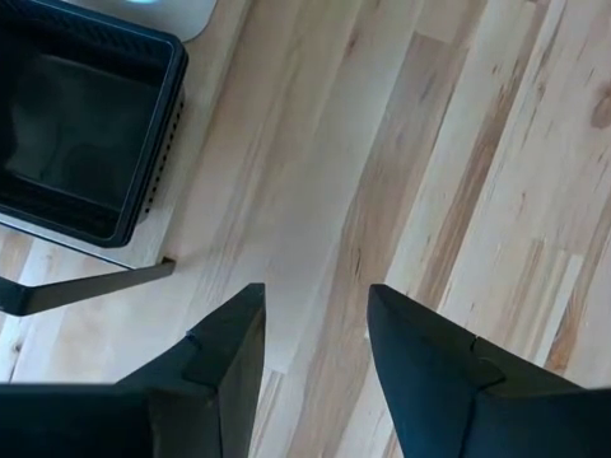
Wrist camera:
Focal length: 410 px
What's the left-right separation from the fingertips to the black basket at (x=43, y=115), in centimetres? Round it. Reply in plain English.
Taken left-right from the claw, the black basket at (x=43, y=115) is located 18 cm to the left.

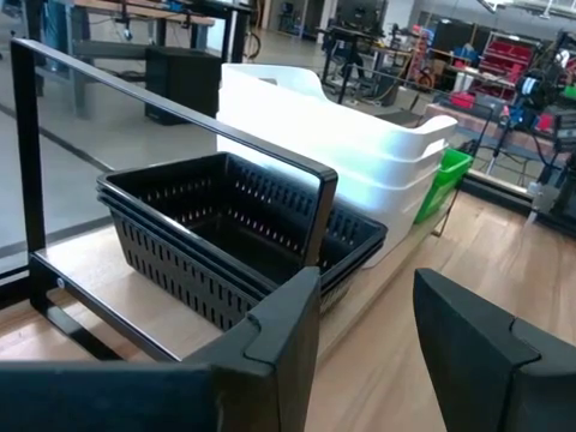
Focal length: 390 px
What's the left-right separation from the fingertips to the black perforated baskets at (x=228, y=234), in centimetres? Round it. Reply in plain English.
Taken left-right from the claw, the black perforated baskets at (x=228, y=234) is located 10 cm to the left.

